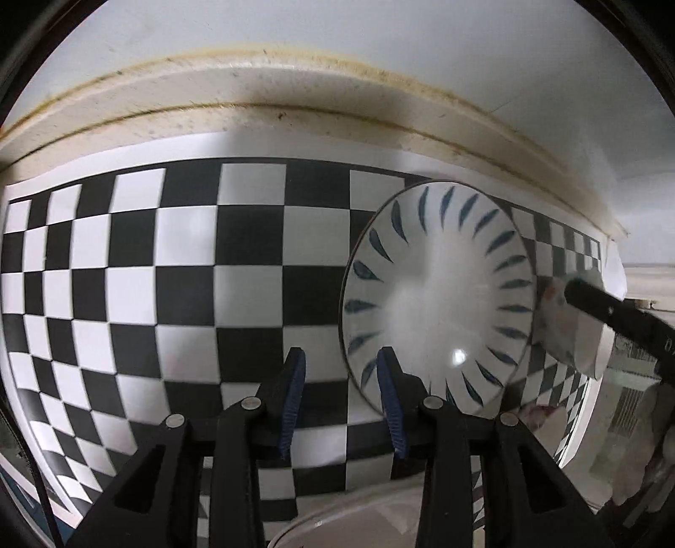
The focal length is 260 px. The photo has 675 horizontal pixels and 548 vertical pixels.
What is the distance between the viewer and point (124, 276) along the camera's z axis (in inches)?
5.02

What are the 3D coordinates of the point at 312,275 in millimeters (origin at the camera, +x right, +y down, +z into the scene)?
(-16, -6, 161)

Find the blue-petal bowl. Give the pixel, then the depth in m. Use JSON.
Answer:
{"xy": [439, 295], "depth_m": 0.185}

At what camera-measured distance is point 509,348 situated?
0.201m

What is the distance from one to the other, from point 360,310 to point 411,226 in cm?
6.8

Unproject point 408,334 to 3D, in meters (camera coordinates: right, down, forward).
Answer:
(0.050, 0.036, 0.179)

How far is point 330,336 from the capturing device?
165 mm

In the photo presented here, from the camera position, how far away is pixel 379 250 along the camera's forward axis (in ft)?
0.539

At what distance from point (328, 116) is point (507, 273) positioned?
0.198 m

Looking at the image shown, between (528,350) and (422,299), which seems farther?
(528,350)

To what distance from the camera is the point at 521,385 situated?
224mm

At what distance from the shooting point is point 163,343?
137 mm

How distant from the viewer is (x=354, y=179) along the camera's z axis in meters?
0.165

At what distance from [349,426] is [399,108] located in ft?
0.783

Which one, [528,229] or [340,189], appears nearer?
[340,189]

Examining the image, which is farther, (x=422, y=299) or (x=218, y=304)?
(x=422, y=299)

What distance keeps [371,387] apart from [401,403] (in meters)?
0.095

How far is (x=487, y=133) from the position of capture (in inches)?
6.52
